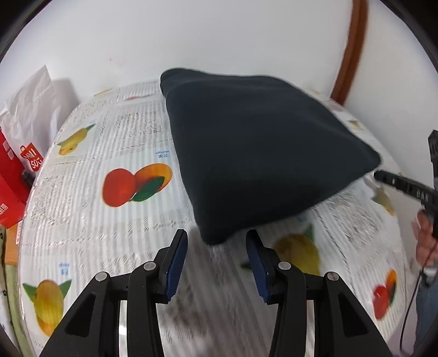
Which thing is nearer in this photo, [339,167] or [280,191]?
[280,191]

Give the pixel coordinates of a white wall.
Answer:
(219, 35)

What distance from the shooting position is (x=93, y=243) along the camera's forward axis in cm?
11.9

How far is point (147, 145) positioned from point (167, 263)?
17.0 cm

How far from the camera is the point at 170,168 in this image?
0.590ft

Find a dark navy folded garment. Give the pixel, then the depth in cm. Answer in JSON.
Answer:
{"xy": [260, 154], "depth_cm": 13.5}

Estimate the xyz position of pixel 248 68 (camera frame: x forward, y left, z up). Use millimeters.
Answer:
(426, -101, 378)

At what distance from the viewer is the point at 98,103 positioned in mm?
278

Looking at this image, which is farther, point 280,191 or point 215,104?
point 215,104

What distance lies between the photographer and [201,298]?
0.348ft

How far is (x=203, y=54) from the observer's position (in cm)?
35.8

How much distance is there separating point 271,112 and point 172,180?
0.13m

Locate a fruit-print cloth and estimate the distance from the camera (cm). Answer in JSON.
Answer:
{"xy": [109, 143], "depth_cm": 19.9}

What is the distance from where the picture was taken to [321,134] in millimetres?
162

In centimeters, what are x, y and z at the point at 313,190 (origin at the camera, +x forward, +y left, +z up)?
(12.9, -8.3, 0.0)

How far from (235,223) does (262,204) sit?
0.02 m

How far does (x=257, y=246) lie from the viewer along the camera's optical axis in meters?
0.09

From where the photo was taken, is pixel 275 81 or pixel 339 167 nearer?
pixel 339 167

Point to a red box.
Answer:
[11,186]

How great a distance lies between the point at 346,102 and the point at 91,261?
0.94m

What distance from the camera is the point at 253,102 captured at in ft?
0.61
